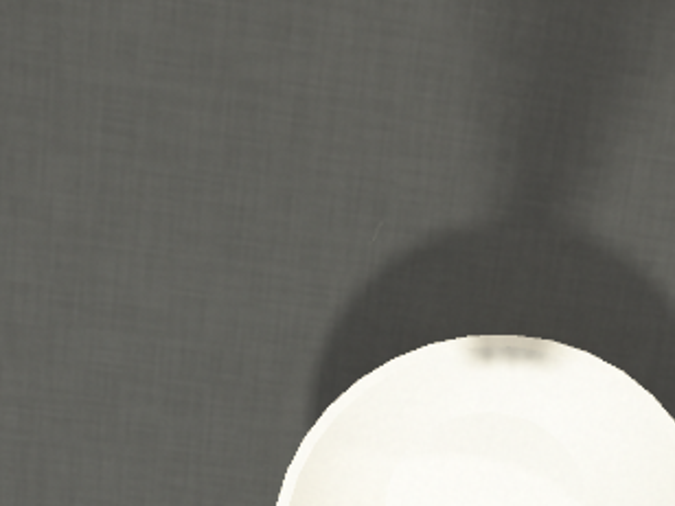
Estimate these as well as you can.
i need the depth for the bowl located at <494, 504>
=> Roughly 20.1 cm.
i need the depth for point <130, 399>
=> Roughly 21.9 cm.
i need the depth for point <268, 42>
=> Roughly 21.1 cm.
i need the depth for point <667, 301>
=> Roughly 19.7 cm.
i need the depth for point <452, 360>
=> Roughly 18.0 cm.
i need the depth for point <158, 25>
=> Roughly 21.5 cm.
